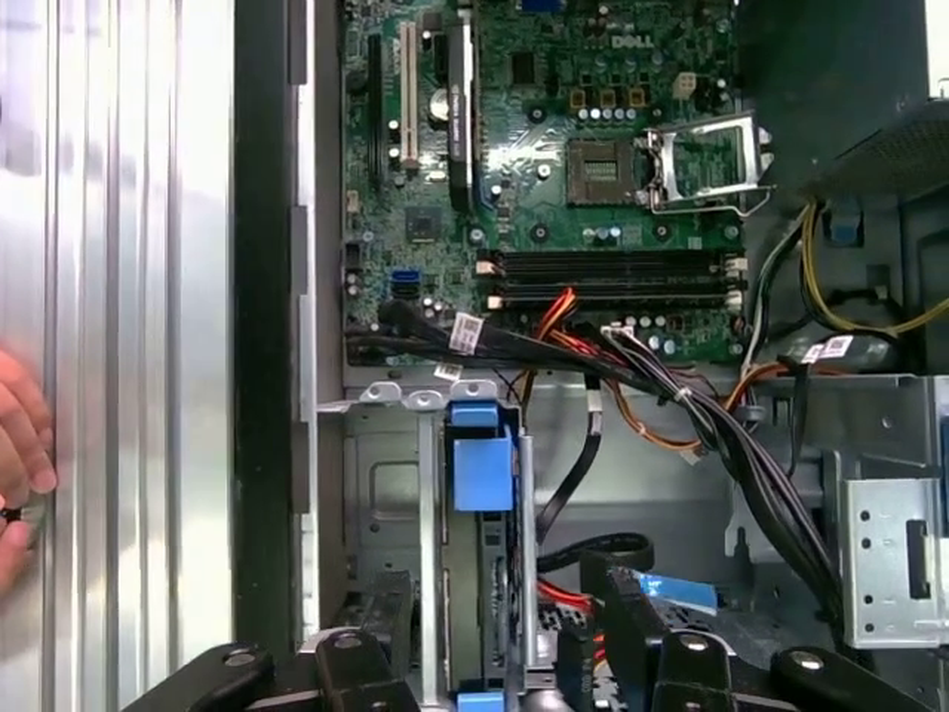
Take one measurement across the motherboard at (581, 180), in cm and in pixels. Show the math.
Real span ≈ 23.7 cm
Edge pixels: (346, 180), (740, 180)
Span in pixels = 740 − 346 = 394 px
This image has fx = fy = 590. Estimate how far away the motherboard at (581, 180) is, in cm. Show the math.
Depth = focal length × real span ÷ span in pixels = 590 × 23.7 ÷ 394 = 35.5 cm
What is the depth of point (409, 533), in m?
0.365
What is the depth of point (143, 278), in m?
0.375
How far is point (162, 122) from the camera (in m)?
0.380
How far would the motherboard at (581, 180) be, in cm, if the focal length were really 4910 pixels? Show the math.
Depth = focal length × real span ÷ span in pixels = 4910 × 23.7 ÷ 394 = 295.3 cm
